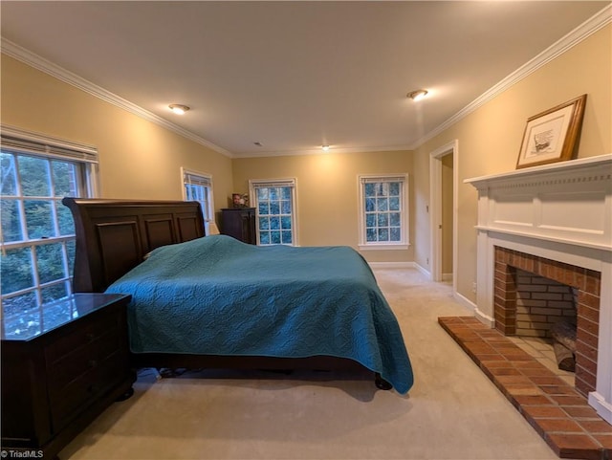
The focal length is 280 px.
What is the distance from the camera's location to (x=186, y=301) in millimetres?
1940

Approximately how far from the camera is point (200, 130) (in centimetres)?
379

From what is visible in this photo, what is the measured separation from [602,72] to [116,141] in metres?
3.66

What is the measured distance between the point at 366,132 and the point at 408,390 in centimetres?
341

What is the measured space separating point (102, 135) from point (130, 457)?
7.85ft

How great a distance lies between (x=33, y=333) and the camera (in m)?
1.34

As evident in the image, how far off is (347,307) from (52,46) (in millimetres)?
2551

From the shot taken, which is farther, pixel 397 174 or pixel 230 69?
pixel 397 174

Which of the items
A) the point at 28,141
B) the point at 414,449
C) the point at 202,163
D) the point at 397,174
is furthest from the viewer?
the point at 397,174

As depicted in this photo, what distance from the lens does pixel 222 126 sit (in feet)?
11.9

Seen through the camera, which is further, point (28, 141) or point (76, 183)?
point (76, 183)

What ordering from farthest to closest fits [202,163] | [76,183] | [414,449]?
[202,163]
[76,183]
[414,449]

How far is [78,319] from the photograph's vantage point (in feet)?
5.00

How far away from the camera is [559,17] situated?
1.64 meters

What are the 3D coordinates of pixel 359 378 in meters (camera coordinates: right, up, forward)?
(0.40, -1.11, 2.08)

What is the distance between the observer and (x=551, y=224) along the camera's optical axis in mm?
1986

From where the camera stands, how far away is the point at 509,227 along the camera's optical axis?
2432 mm

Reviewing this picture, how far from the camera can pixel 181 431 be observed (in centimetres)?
161

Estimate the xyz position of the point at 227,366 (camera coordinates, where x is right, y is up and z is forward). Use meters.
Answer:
(-0.57, -0.98, 2.00)

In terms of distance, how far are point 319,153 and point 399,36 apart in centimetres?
357

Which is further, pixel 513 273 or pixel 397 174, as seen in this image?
pixel 397 174

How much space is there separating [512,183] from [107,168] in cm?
350

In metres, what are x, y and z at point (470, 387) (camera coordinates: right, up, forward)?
(1.13, -1.08, 1.91)
